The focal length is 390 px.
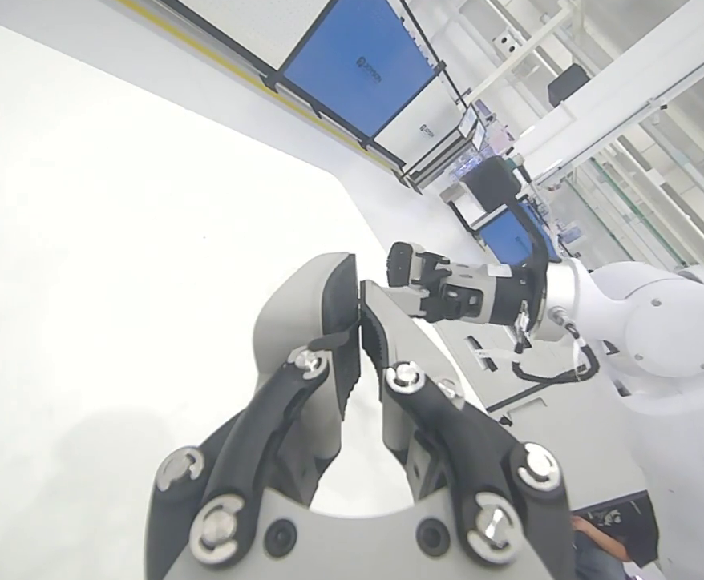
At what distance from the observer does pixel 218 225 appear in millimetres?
393

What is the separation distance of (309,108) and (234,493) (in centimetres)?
314.5

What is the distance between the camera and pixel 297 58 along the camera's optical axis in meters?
2.33

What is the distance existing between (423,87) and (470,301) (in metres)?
3.31

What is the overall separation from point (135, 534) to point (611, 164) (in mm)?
5298

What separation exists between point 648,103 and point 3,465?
3775 mm

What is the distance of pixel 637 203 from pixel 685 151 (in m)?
0.65

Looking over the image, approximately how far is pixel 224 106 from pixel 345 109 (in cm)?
130.7

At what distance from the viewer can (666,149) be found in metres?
3.74

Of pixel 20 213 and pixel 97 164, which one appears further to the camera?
pixel 97 164

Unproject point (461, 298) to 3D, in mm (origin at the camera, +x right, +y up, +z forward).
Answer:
(92, -7, 302)

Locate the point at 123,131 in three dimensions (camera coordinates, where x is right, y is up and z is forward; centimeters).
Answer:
(-22.9, 15.9, 36.2)

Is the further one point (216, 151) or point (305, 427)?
point (216, 151)

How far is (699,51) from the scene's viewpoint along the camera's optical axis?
2.35m

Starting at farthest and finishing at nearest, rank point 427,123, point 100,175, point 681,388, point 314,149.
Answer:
point 427,123 → point 314,149 → point 100,175 → point 681,388

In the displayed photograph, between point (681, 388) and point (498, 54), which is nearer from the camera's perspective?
point (681, 388)

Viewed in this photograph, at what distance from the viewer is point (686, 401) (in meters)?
0.27

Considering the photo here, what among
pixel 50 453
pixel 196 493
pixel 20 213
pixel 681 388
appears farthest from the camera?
pixel 681 388

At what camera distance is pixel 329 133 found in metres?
2.96

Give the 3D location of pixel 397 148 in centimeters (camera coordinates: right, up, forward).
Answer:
(47.6, 147.2, 374.0)

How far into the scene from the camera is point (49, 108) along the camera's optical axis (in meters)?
0.31

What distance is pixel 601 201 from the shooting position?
412.2 cm

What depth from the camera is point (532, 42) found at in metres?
3.81
